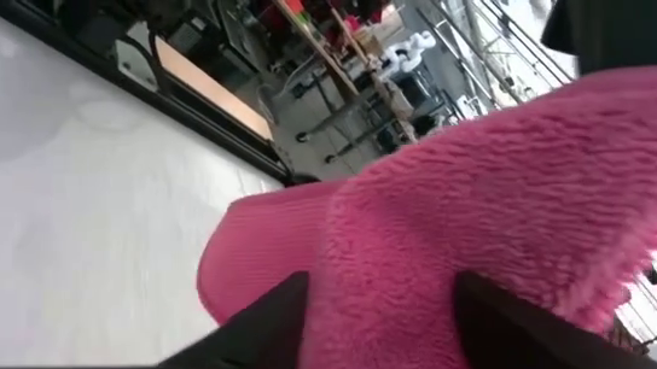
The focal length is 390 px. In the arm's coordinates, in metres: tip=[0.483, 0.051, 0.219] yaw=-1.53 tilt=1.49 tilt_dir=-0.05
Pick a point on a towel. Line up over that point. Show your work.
Towel: at (379, 327)
Where the gripper would land: (383, 284)
Gap right in the picture ≈ 0.001 m
Gap up in the picture ≈ -0.013 m
Picture right, in the arm's axes = (cos(yaw), sin(yaw)) = (cos(-1.53), sin(-1.53)) = (0.041, -0.999)
Picture up, in the arm's axes = (-sin(yaw), cos(yaw)) = (0.999, 0.041)
Move = gap right * picture right + gap up * picture up = 0.001 * (0.041, -0.999) + (-0.013) * (0.999, 0.041) = (-0.013, -0.002) m
Goal = tip + move = (0.483, 0.051) + (-0.013, -0.002) = (0.470, 0.049) m
Length of the move = sqrt((-0.013)^2 + (-0.002)^2) = 0.013 m
Lined up before moving (within 0.02 m)? 0.013 < 0.02, so yes
